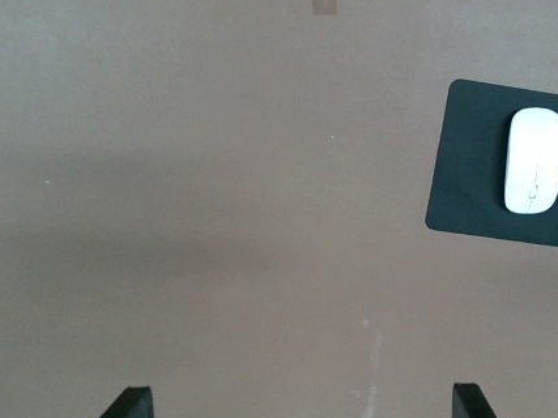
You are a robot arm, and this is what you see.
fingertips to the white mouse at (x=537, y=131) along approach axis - 366 mm
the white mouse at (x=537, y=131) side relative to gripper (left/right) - right
